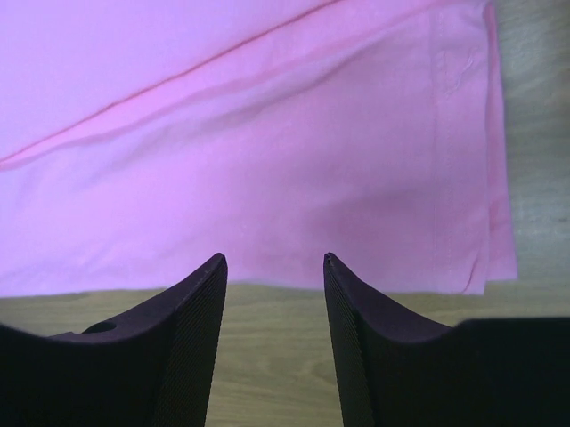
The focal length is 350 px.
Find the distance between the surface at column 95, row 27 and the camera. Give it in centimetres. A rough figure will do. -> I'd say 21cm.
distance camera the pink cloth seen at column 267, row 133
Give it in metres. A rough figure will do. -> Roughly 0.19m.
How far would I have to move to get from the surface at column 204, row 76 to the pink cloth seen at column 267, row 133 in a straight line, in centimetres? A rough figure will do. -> About 5cm.
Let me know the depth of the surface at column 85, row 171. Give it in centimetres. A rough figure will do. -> Around 25cm.
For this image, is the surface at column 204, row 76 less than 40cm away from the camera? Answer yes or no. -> Yes.
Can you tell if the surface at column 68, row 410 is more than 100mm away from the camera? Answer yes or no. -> No.
